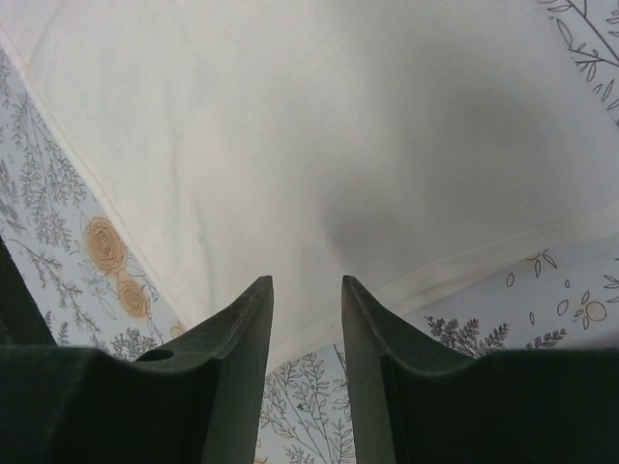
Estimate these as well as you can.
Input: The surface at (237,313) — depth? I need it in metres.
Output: 0.102 m
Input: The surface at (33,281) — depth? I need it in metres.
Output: 0.307 m
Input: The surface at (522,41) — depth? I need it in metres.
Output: 0.136 m
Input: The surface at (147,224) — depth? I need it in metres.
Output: 0.236 m
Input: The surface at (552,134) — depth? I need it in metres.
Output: 0.139 m
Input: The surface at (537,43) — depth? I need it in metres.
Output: 0.135 m
